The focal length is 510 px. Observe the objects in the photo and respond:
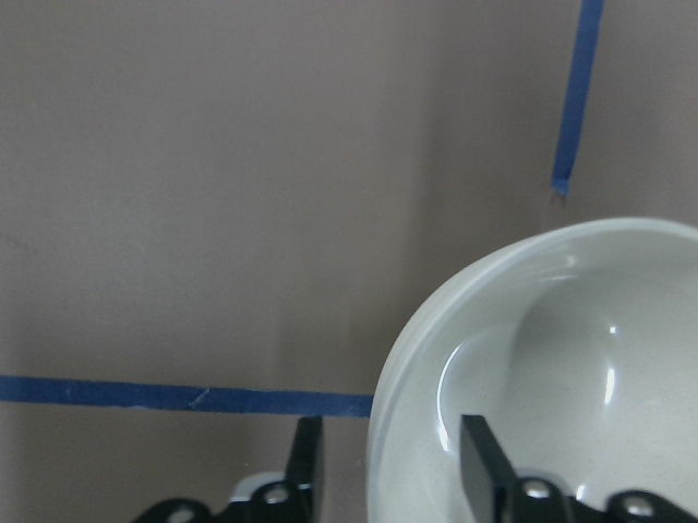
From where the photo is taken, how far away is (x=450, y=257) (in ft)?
0.70

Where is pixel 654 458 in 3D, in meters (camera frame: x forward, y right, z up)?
(0.196, 0.118, -0.076)

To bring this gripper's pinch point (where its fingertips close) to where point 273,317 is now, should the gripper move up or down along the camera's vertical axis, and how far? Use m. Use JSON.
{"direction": "up", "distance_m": 0.035}

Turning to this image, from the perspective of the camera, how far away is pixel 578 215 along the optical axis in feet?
0.72

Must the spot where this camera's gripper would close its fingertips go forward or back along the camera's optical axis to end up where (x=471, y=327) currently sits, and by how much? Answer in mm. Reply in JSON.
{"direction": "forward", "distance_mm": 38}

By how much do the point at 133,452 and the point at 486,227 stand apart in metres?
0.17

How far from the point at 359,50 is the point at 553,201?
4.06 inches

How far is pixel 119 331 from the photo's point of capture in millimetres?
201

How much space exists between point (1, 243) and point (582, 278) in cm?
22.4

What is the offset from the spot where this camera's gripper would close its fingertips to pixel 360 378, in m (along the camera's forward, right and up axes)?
(0.051, -0.009, 0.009)

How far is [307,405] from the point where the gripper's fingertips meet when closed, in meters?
0.05

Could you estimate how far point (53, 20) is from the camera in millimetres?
190

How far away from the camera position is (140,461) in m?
0.20

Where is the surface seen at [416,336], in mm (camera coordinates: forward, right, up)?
(169, 21, -24)

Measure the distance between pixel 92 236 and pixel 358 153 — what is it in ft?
0.36

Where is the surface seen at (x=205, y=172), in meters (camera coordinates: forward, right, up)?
(0.200, -0.058, 0.036)

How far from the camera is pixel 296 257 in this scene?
0.673ft

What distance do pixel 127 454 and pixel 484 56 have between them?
217 millimetres

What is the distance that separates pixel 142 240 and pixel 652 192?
216mm

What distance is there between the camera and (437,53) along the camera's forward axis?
0.677 ft

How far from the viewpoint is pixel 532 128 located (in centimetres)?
21.3

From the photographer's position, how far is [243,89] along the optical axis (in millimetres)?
199
